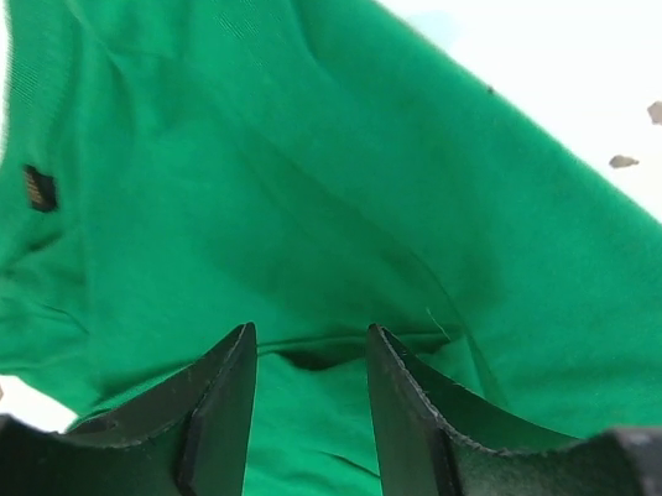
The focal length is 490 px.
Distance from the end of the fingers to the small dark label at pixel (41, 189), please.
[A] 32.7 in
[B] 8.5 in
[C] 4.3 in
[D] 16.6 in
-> C
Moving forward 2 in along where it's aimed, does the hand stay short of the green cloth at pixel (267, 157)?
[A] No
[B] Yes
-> A
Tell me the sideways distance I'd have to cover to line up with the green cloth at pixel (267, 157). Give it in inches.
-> Left 0.5 in
